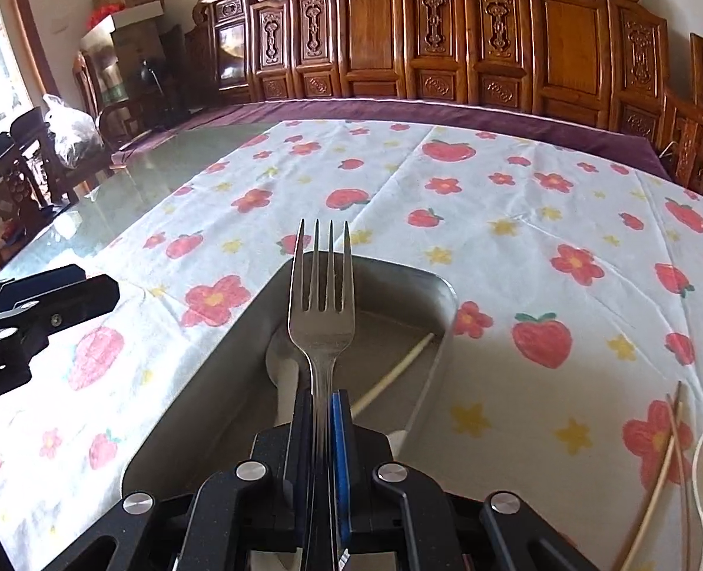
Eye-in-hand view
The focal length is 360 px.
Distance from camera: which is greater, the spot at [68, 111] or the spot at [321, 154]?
The spot at [68, 111]
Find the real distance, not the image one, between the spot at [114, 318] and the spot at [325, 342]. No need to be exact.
295 millimeters
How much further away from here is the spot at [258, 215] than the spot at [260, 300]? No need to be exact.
186 millimeters
